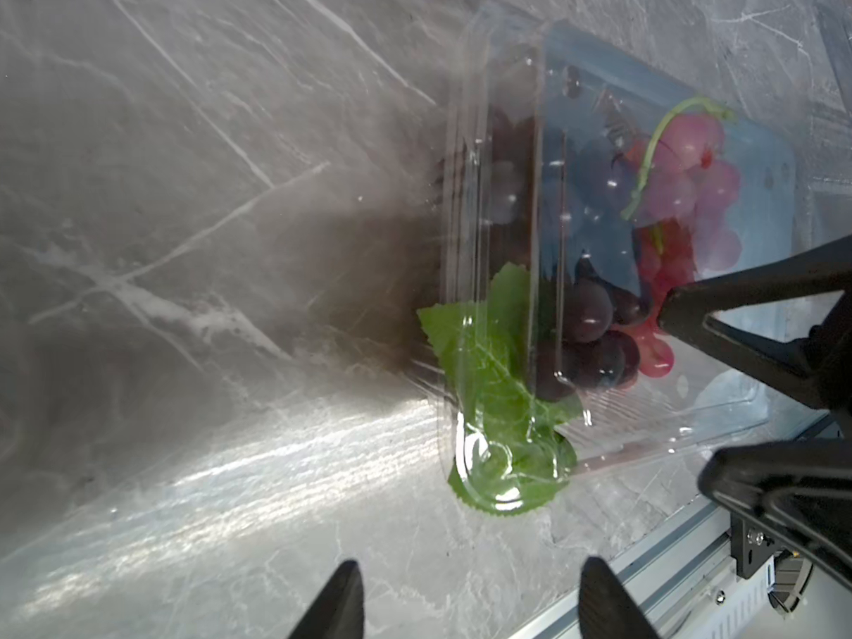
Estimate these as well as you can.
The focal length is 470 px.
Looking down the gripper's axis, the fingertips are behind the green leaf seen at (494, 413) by 4.5 centimeters.
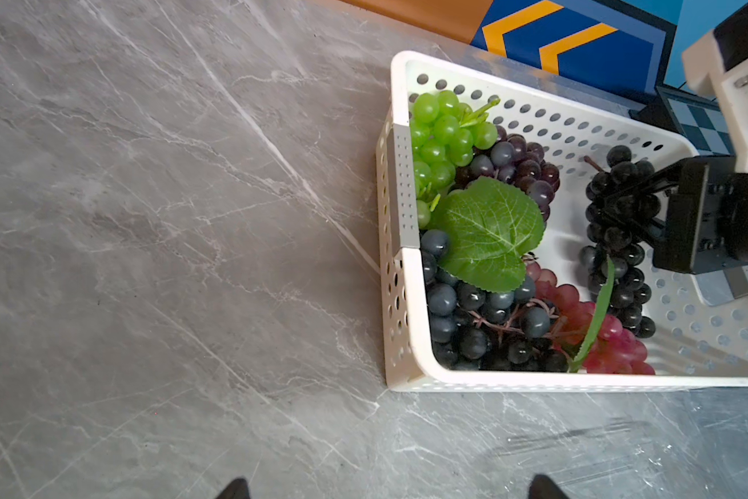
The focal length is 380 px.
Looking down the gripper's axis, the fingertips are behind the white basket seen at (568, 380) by 9.6 centimeters.
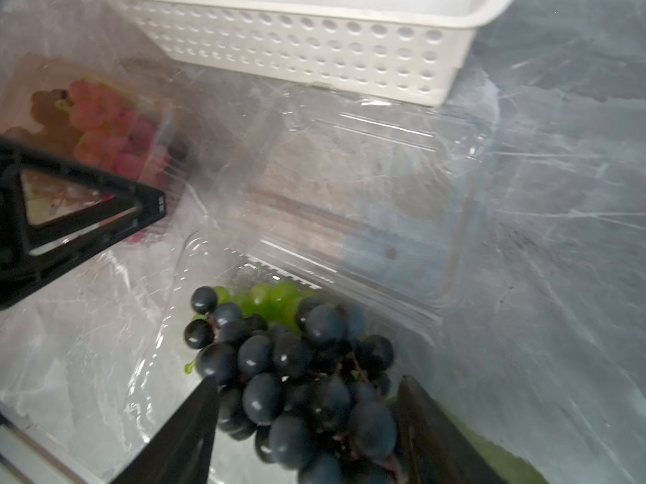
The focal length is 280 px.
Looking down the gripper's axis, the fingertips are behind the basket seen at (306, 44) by 16.3 centimeters.
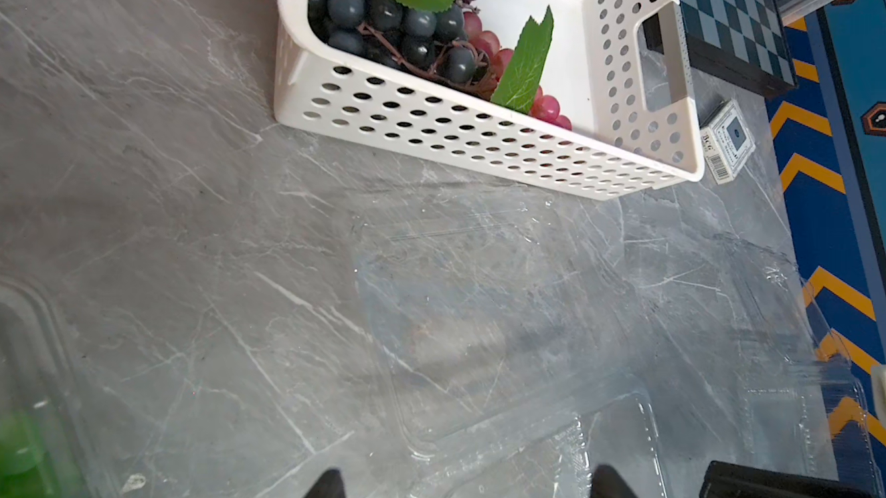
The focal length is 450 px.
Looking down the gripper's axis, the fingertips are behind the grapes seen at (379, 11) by 18.6 centimeters.
